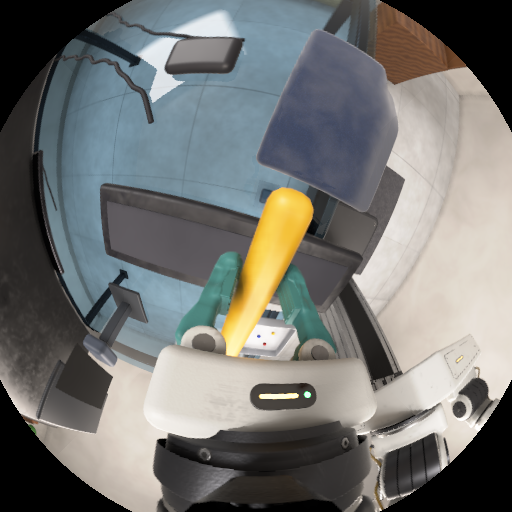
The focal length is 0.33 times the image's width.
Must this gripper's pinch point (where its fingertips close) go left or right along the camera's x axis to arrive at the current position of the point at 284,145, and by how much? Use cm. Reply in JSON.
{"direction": "right", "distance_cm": 3.4}

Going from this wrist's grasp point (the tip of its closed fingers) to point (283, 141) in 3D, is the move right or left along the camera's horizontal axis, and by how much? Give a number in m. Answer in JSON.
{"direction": "right", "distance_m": 0.033}

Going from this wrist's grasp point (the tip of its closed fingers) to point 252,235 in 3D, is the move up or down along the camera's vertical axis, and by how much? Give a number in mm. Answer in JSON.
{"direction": "up", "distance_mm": 42}

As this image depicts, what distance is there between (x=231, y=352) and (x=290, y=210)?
0.479ft

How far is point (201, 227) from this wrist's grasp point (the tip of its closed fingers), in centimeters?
15.9

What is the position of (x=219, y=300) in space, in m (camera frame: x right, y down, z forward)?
(-0.018, 0.022, 0.083)

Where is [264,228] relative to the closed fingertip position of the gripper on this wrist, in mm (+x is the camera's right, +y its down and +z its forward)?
(2, -25, -36)

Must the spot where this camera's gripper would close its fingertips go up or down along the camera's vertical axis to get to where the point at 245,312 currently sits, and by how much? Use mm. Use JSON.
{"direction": "down", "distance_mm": 29}

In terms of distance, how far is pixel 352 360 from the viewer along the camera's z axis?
0.048 m

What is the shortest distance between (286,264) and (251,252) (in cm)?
2.1

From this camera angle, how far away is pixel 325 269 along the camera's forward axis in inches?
11.21

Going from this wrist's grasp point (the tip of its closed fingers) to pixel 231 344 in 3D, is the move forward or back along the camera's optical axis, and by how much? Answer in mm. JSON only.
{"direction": "forward", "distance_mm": 20}

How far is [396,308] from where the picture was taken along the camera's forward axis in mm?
1295

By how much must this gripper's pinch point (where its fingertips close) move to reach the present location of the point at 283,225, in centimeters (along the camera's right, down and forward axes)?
(1.1, -2.6, -4.0)

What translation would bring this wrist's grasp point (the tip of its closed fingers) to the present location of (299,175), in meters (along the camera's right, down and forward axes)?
(0.057, -0.120, 0.086)

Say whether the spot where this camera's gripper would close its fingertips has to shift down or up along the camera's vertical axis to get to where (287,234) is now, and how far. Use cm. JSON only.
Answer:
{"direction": "up", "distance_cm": 2.2}

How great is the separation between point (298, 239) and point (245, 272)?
0.038 m

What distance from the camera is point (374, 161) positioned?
0.630 ft

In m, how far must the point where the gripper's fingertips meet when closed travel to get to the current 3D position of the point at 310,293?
0.226

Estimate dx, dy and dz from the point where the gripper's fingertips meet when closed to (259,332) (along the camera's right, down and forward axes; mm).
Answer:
(7, 190, 296)
